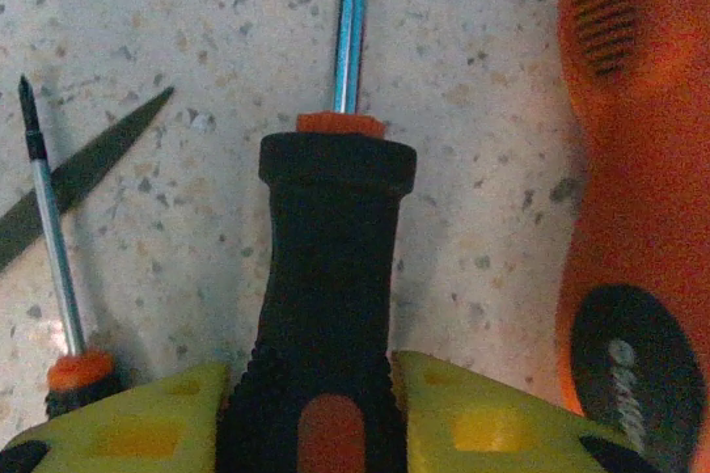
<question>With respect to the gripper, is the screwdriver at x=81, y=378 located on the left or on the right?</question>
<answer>The screwdriver at x=81, y=378? left.</answer>
